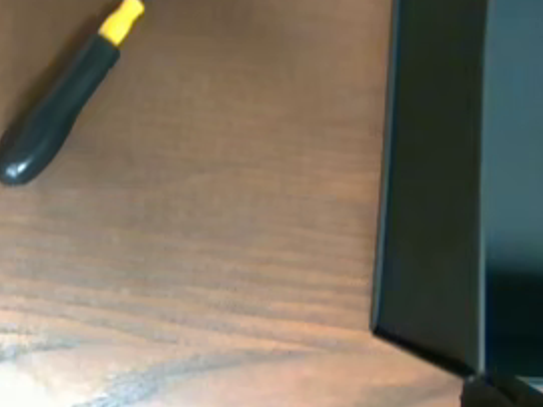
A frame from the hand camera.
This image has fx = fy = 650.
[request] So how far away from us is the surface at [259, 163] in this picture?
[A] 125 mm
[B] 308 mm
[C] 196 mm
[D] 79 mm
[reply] B
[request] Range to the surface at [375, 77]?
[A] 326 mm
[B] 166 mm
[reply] A
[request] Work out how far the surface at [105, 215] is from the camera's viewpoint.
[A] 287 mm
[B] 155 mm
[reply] A
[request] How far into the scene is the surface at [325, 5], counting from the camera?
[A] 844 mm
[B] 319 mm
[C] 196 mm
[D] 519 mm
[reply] B
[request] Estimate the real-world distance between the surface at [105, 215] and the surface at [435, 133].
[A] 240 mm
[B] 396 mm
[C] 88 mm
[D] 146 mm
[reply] D
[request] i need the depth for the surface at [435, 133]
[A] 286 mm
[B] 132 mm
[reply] A
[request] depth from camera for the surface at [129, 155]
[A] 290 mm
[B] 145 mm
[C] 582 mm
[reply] A
